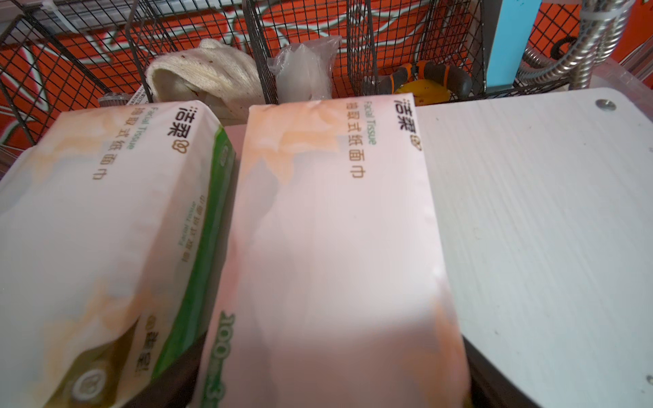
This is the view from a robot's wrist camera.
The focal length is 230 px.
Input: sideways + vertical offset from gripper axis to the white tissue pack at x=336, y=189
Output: 0.2 cm to the right, 5.4 cm up.
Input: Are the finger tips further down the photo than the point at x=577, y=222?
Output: Yes.
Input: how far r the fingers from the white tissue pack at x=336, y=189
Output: Around 5.5 cm.
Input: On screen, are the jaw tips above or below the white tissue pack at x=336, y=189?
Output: Below.
